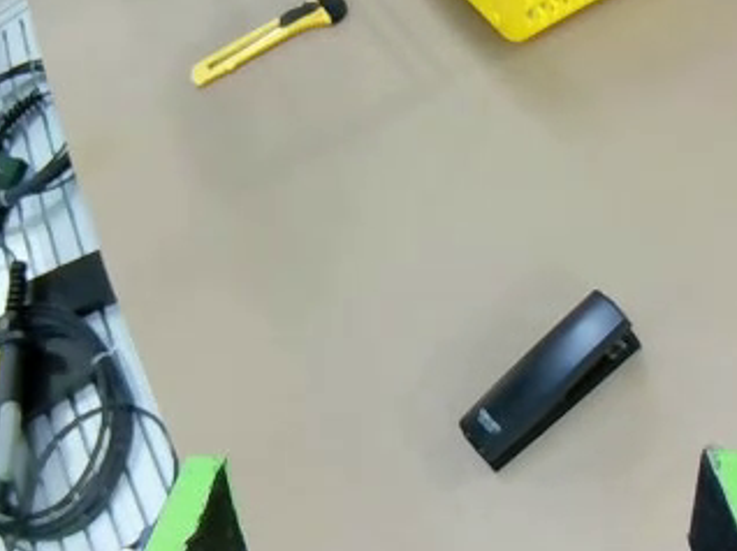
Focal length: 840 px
### Is the separation between the table seen at <339, 237> and the camera under 90 cm? Write 1 for yes and 0 for no.
1

### Let me know the depth of the spot at pixel <246, 8>.
about 73.1 cm

### Camera-to-spot at pixel <314, 234> range?
about 60.0 cm

### How much greater is the camera distance to the spot at pixel <290, 348> than to the spot at pixel <578, 533>?
about 10.5 cm

### From where this photo was taken, how far away is the spot at pixel <371, 204>?
about 59.9 cm

